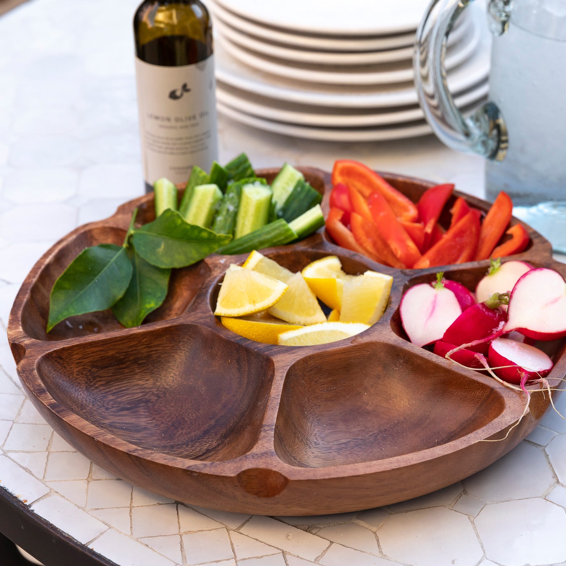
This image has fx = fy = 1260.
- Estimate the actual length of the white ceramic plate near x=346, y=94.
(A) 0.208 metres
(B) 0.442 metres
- A
